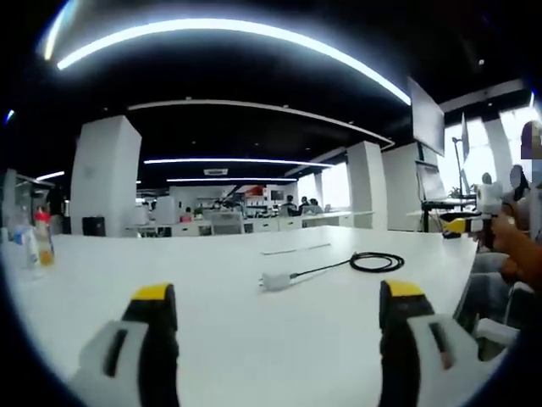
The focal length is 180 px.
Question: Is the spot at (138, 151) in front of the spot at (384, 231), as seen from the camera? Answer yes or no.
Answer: No.

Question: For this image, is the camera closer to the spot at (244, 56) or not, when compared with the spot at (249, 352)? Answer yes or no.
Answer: No.

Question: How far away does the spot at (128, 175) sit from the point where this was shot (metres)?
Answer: 2.41

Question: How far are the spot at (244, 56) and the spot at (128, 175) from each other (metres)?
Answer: 2.76

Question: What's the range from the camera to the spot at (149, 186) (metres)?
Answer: 5.18

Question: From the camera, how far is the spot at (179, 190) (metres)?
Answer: 5.44

